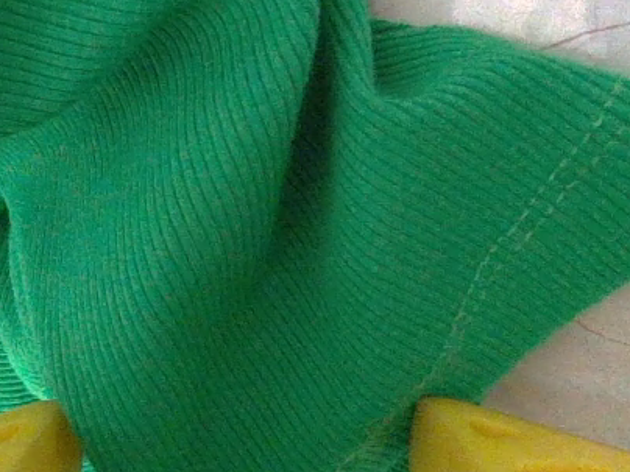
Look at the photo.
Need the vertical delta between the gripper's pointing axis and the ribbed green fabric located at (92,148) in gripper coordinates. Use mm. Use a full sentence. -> Measured in the wrist cam image, the ribbed green fabric's vertical distance from the end effector's aim line is 37 millimeters up.
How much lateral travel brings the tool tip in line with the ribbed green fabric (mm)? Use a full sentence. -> Seen from the wrist camera, the ribbed green fabric is offset from the fingertips by 24 millimeters left.
